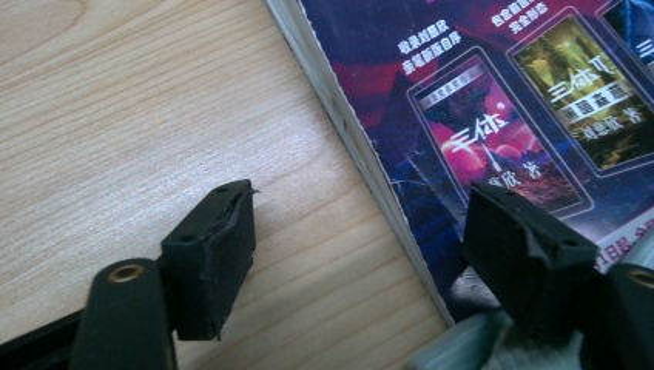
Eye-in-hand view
Query: Estimate the distance between the camera and pixel (x=262, y=37). In cm, please. A rough figure will do.
Result: 13 cm or so.
Query: What's the distance from my viewpoint to the book at (x=494, y=99)? In cm, please. A rough figure will do.
Result: It's roughly 12 cm from the lens.
Query: How far into the scene is pixel (x=239, y=71), counting from the camera? In cm, please. A rough figure will do.
Result: About 12 cm from the camera.
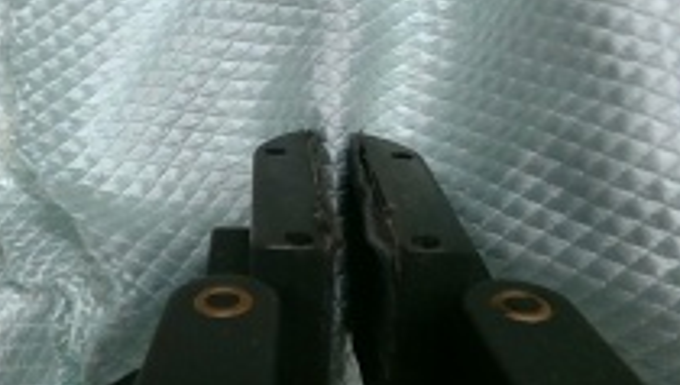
Query: Estimate the distance between the camera and the cloth at (x=367, y=27). In cm, please. A rough figure will do.
Result: 11 cm or so.
Query: What's the distance from my viewpoint to pixel (x=448, y=124)? In cm, please. A rough figure will do.
Result: It's roughly 11 cm from the lens.
Query: How far into the scene is pixel (x=429, y=208), counting from the camera? In cm, please. A rough figure will do.
Result: About 8 cm from the camera.
